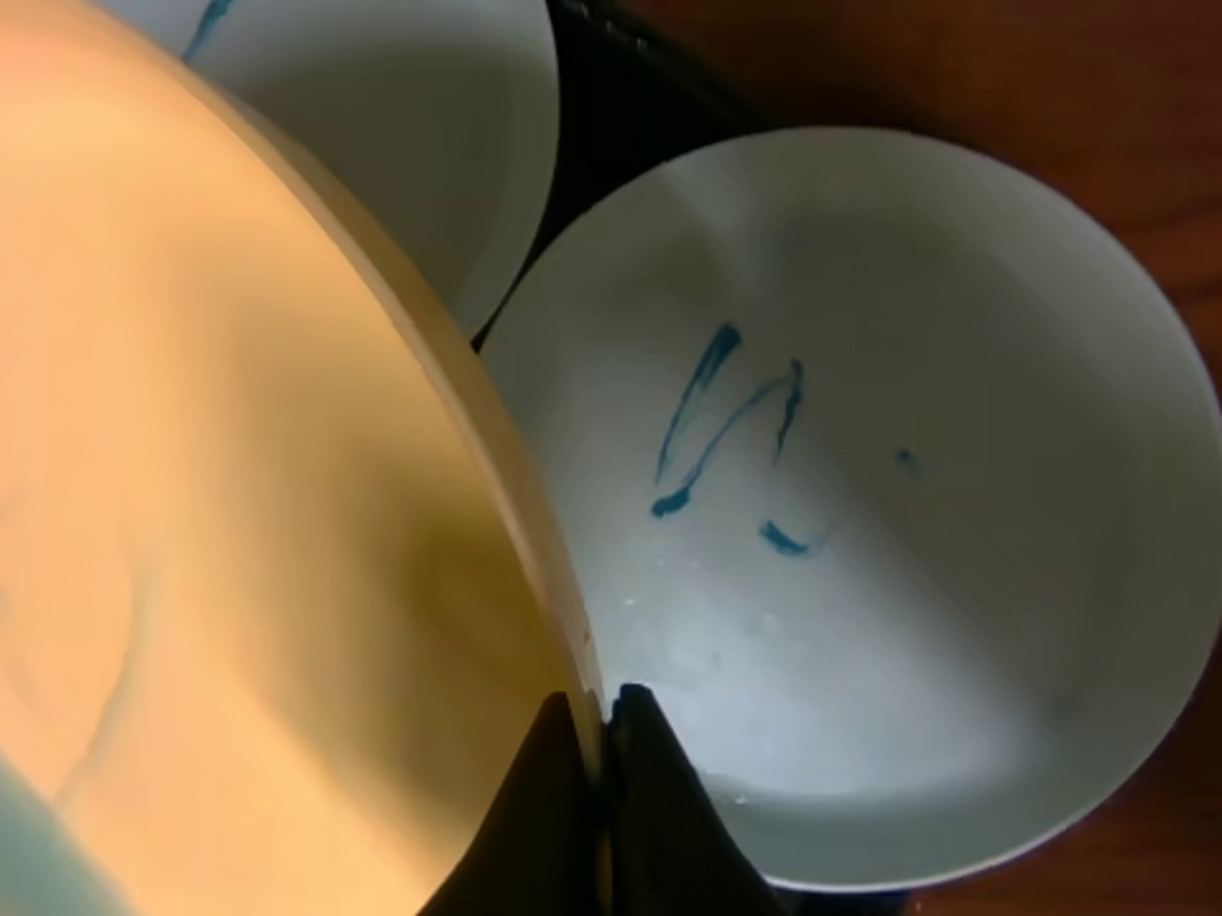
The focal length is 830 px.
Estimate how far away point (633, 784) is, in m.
0.070
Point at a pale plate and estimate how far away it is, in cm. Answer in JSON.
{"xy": [843, 358], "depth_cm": 22.3}
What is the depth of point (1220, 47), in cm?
26.7
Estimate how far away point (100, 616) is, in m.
0.122
